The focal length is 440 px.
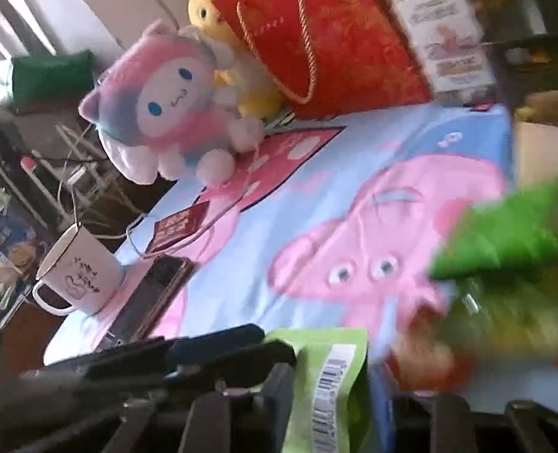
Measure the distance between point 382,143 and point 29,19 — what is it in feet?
3.219

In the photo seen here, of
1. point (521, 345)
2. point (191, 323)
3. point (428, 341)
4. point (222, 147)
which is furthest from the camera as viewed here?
point (222, 147)

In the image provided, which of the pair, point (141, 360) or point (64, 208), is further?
point (64, 208)

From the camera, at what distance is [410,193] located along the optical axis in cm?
29.1

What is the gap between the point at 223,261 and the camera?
380 millimetres

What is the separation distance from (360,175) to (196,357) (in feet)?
0.642

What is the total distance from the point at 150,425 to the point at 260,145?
0.483 meters

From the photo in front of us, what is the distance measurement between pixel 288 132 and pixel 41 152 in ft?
1.749

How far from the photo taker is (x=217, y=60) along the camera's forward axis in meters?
0.527

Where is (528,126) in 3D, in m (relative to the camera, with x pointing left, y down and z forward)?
(-0.127, -0.055, 0.204)

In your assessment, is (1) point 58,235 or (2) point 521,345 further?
(1) point 58,235

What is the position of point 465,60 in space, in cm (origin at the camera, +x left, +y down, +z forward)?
(-13.9, -13.1, 30.8)

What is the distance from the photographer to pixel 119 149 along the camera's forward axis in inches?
19.02

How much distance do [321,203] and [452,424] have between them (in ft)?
0.923

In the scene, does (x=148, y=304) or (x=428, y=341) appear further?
(x=148, y=304)

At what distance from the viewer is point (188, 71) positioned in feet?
1.603

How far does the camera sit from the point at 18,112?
750mm

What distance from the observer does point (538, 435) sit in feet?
0.215

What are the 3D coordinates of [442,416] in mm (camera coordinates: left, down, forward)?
(-32, 37, 79)

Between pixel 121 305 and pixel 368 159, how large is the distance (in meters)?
0.305

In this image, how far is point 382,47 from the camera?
0.370m

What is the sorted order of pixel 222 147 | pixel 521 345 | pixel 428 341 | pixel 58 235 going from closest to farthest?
pixel 521 345, pixel 428 341, pixel 222 147, pixel 58 235

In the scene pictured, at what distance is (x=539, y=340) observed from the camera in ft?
0.482
